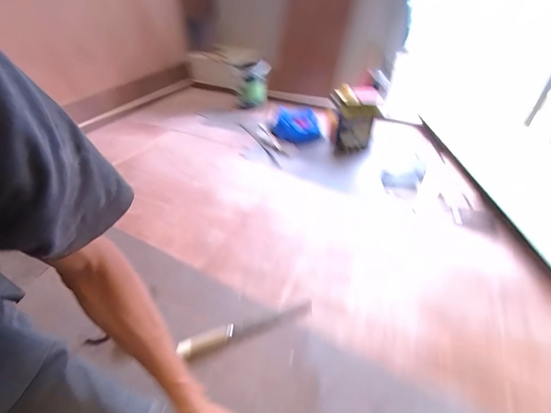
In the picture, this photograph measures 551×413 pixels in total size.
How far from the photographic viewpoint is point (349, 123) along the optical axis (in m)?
1.193

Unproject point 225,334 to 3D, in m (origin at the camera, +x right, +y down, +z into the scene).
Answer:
(-0.109, 0.280, 0.644)

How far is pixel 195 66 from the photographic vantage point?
2.072 metres

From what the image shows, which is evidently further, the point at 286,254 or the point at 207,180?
the point at 207,180

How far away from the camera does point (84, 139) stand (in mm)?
253

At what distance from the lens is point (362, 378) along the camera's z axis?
620mm

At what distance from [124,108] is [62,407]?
5.236ft

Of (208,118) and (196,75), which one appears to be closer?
(208,118)

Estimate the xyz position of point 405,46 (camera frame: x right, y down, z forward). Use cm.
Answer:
(104.2, -128.0, 236.2)

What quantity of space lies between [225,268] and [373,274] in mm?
403

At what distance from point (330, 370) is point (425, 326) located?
24.7cm

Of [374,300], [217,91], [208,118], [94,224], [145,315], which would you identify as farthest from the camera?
[217,91]

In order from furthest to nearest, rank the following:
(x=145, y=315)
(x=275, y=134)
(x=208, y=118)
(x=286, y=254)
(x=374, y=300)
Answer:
(x=208, y=118) > (x=275, y=134) > (x=286, y=254) > (x=374, y=300) > (x=145, y=315)

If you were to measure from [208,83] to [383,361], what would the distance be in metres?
1.983

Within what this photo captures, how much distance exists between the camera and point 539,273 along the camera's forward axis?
0.771 m

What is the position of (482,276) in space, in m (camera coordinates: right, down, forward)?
(0.547, 0.186, 0.781)

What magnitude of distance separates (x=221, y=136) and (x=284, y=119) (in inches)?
12.01

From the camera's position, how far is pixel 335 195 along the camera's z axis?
1063mm

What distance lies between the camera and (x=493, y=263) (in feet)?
2.640

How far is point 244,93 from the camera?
1.698 metres

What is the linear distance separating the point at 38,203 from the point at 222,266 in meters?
0.634

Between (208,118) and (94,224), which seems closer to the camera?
(94,224)

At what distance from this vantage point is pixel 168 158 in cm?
128.5
